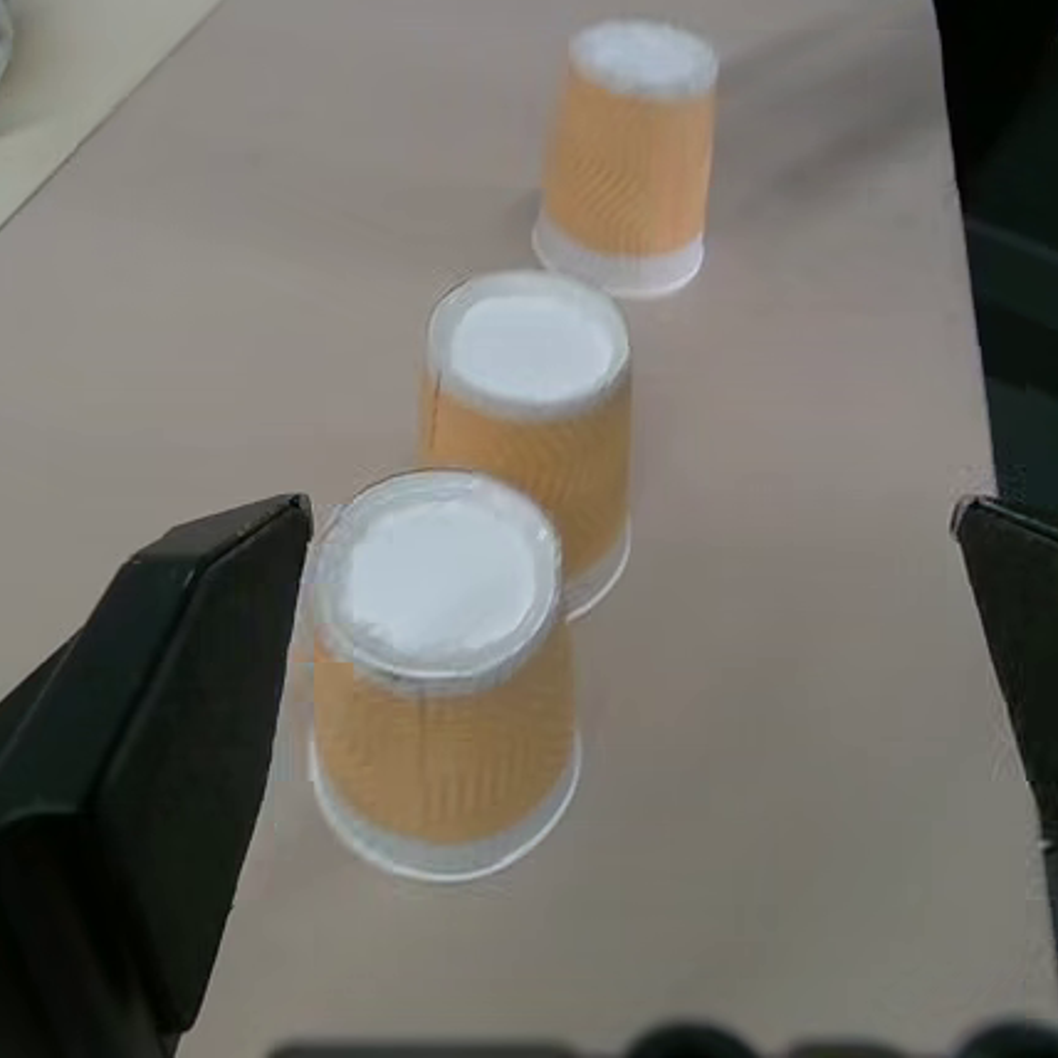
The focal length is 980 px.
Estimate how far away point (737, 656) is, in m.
0.278
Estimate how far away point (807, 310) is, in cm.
38.4
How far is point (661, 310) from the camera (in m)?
0.379
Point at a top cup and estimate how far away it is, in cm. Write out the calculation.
Pixel: (619, 228)
Edge pixels: (549, 151), (711, 165)
Apparent size = √((711 - 549)² + (165 - 151)²) = 163 px
Real size ≈ 6.1 cm
Distance = focal length × real size / apparent size = 980 × 6.1 / 163 = 36.7 cm
